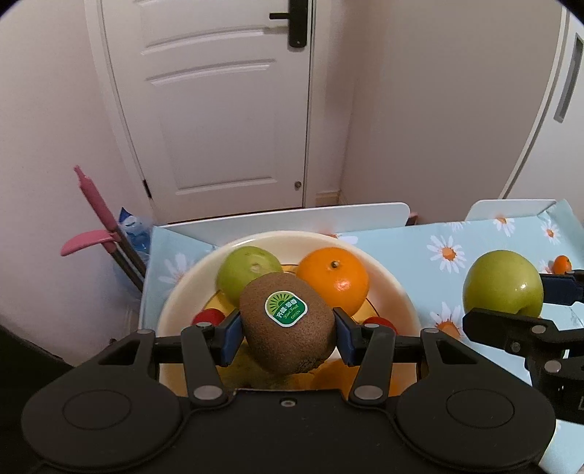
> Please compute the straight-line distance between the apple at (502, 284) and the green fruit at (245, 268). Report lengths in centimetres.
That's roughly 17.0cm.
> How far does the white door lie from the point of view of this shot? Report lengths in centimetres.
Around 95.8cm.
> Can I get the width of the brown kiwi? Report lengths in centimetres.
4.6cm
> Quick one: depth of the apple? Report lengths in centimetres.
About 10.8cm.
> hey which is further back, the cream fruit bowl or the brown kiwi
the cream fruit bowl
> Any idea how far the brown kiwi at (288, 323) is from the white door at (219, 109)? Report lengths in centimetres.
My estimate is 106.4cm.
